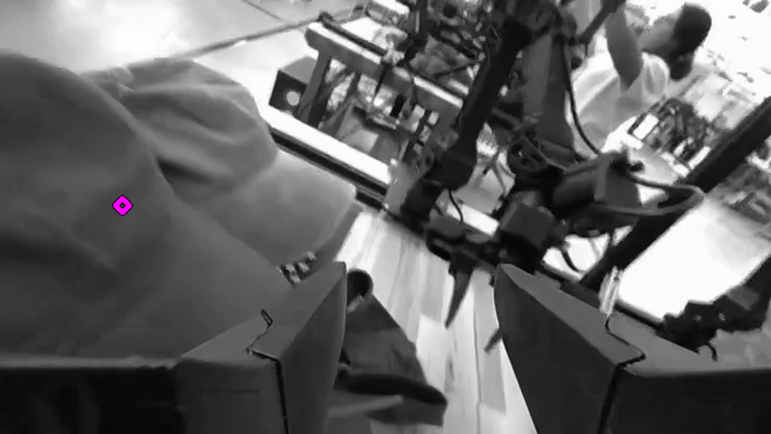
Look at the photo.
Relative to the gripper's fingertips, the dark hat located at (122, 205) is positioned 0.126 metres left, 0.004 metres up and 0.063 metres forward.
